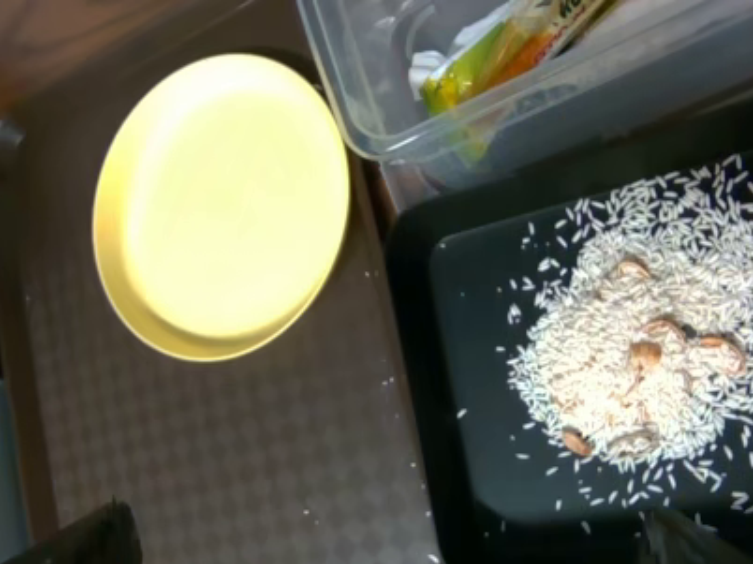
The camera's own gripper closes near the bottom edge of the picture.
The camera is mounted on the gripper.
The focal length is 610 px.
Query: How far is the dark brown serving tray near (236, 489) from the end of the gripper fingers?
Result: 293 mm
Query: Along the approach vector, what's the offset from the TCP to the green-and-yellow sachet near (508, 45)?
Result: 240 mm
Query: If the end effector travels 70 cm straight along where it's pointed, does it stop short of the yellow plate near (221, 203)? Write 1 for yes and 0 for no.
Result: 0
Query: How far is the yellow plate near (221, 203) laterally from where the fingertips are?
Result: Left by 101 mm
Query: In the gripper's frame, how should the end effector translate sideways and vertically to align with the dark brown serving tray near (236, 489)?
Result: Left by 88 mm / down by 168 mm
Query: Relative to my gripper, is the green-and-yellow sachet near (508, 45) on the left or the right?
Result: Right
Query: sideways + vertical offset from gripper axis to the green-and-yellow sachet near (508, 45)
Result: Right by 58 mm / up by 76 mm
